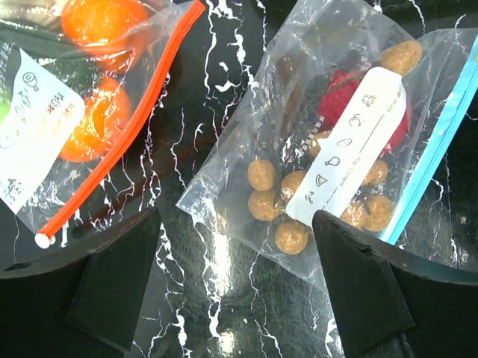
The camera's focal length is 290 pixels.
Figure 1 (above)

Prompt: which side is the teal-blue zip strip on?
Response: right

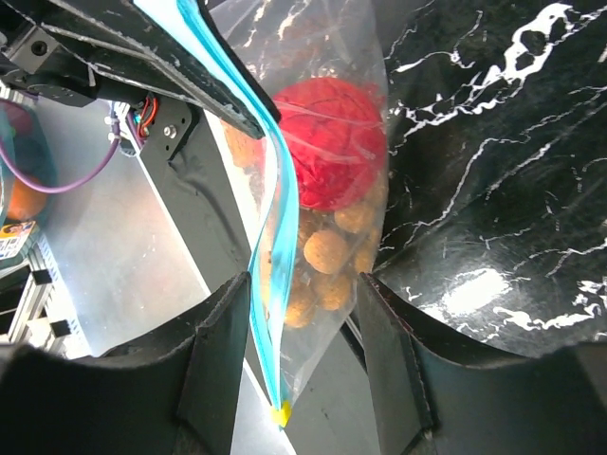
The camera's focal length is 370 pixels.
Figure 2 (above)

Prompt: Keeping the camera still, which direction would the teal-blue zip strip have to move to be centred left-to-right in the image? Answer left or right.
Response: right

